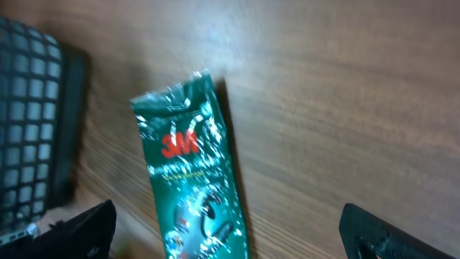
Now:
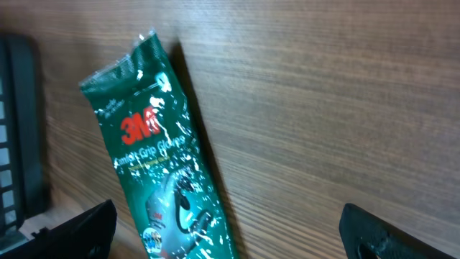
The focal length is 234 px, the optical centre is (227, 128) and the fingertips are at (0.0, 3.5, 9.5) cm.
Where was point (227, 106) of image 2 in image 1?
[258, 139]
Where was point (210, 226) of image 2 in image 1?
[231, 236]
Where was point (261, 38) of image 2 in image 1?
[293, 92]
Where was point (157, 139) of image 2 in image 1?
[194, 157]
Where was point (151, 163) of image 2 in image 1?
[186, 176]
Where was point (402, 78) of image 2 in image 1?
[397, 140]
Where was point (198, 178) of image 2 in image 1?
[226, 193]
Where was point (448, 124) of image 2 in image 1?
[427, 177]
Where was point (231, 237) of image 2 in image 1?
[247, 247]
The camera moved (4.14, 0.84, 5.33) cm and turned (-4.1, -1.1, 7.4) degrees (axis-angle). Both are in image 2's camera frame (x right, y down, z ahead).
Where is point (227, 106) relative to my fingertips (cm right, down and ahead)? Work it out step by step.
Same point in image 1: (258, 139)
Lens distortion: small
Without the rotation = (258, 139) rotated by (4.1, 1.1, -7.4) degrees = (263, 118)
Parallax in x = 263 - 227 = 36 px
Pixels from centre = 263 - 227 = 36 px
Depth = (focal length × move right - pixels from centre × move ahead) / parallax = (234 × 4.14 - 36 × 5.33) / 36 = (968.76 - 191.88) / 36 = 776.88 / 36 = 21.6 cm
Right of the camera = (x - centre x) × depth / focal length = (227 - 227) × 21.6 / 234 = 0.0 cm
Down from the camera = (y - centre y) × depth / focal length = (106 - 128) × 21.6 / 234 = -2.0 cm
From the fingertips = (right, down, depth) - fingertips = (0.0, -2.0, 21.6) - (0.0, 3.5, 9.5) = (0.0, -5.5, 12.1) cm
Between the fingers? no
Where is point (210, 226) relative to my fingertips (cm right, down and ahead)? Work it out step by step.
Same point in image 1: (231, 236)
Lens distortion: small
Without the rotation = (231, 236) rotated by (4.1, 1.1, -7.4) degrees = (248, 215)
Parallax in x = 248 - 210 = 38 px
Pixels from centre = 248 - 227 = 21 px
Depth = (focal length × move right - pixels from centre × move ahead) / parallax = (234 × 4.14 - 21 × 5.33) / 38 = (968.76 - 111.93) / 38 = 856.83 / 38 = 22.5 cm
Right of the camera = (x - centre x) × depth / focal length = (210 - 227) × 22.5 / 234 = -1.6 cm
Down from the camera = (y - centre y) × depth / focal length = (226 - 128) × 22.5 / 234 = 9.4 cm
From the fingertips = (right, down, depth) - fingertips = (-1.6, 9.4, 22.5) - (0.0, 3.5, 9.5) = (-1.6, 5.9, 13.0) cm
Between the fingers? no
